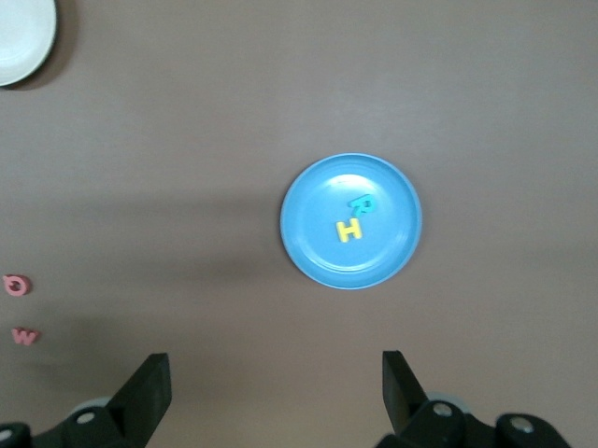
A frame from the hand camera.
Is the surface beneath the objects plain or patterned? Plain
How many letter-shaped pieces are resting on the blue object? Two letters
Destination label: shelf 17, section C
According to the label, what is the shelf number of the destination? Shelf 17
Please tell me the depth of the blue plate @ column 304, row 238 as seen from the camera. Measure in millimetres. The blue plate @ column 304, row 238 sits about 532 millimetres away.
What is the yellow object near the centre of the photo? A letter H
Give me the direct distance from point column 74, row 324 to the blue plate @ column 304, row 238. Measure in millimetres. approx 395 millimetres
